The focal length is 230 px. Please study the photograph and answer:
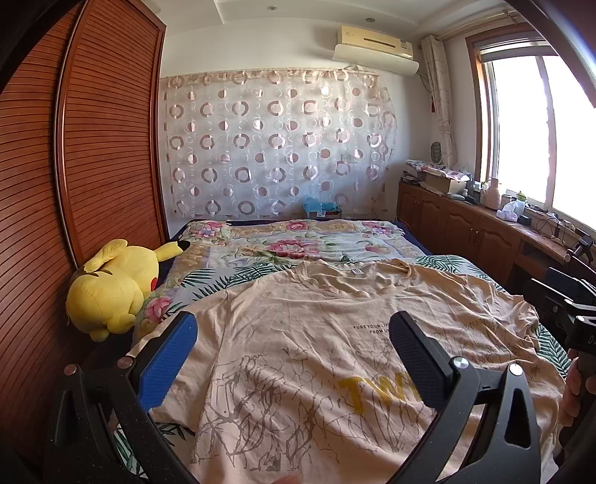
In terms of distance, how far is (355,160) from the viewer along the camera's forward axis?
2.002 m

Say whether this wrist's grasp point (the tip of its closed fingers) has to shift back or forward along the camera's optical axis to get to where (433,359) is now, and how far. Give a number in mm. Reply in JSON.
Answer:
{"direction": "back", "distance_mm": 66}

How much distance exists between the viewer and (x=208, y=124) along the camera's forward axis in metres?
1.752

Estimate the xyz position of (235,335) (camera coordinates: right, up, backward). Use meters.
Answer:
(-0.074, -0.111, -0.280)

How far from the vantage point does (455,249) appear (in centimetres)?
140.8

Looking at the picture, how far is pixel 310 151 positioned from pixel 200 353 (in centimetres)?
201.5

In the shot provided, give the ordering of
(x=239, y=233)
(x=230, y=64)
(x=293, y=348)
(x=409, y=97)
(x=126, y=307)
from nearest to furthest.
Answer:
1. (x=293, y=348)
2. (x=126, y=307)
3. (x=239, y=233)
4. (x=230, y=64)
5. (x=409, y=97)

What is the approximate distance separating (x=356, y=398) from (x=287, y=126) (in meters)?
2.082

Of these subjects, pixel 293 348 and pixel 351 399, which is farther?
pixel 293 348

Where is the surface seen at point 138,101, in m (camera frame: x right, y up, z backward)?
(-0.752, 0.724, -0.755)

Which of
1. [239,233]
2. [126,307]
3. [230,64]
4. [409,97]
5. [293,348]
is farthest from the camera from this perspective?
[409,97]

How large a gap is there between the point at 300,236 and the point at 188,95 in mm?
1681

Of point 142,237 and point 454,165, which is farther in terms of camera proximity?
point 454,165

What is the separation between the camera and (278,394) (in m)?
0.201

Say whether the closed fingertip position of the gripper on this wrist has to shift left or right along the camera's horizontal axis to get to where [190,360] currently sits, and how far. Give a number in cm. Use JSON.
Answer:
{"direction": "left", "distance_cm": 12.4}

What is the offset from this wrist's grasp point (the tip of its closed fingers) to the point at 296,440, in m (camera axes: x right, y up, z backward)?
(0.004, -0.138, -0.026)

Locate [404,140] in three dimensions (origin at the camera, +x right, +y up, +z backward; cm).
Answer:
(113.5, 110.6, -195.0)

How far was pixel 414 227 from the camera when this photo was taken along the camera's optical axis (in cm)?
195.2

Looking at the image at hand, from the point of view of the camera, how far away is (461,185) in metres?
1.448

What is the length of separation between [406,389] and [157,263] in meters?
0.763

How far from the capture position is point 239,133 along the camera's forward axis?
5.995 feet

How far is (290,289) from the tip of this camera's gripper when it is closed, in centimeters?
25.5

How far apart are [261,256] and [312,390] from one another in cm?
89.0

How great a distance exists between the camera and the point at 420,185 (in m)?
1.844

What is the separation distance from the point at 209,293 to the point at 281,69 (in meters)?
2.109

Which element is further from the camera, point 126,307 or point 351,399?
point 126,307

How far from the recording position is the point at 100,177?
0.611 meters
